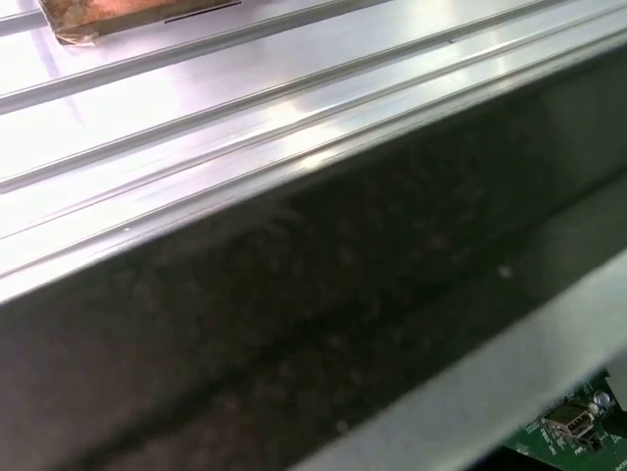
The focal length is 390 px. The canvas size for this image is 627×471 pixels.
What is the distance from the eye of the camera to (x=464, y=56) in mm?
239

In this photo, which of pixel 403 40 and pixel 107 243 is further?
pixel 403 40

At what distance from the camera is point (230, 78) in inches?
8.13

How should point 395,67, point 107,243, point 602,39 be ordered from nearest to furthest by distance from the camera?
point 107,243 → point 395,67 → point 602,39

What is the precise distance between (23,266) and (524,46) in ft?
1.016

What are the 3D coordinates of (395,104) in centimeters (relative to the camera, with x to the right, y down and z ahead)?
(4.7, -7.8, 22.2)

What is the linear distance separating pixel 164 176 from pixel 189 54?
0.069 metres

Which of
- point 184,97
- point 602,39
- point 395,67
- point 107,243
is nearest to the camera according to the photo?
point 107,243

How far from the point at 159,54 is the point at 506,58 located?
0.209m

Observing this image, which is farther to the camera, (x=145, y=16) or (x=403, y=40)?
(x=403, y=40)

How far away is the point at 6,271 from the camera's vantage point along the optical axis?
6.60 inches

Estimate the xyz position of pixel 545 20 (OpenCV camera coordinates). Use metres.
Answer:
(0.155, -0.147, 0.256)

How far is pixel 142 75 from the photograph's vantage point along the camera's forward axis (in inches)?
7.76

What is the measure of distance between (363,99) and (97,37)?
0.142 meters

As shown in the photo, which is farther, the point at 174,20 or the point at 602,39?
the point at 602,39

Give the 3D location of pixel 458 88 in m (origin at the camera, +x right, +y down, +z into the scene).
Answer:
(0.087, -0.091, 0.232)

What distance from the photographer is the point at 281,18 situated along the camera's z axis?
0.721ft

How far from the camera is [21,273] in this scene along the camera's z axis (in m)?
0.169

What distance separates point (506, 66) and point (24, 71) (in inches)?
10.61

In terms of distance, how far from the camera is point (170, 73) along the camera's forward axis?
0.200m

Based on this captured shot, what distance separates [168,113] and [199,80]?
2.4 centimetres

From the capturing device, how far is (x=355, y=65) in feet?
0.730

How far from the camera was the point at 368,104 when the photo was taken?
0.219 meters
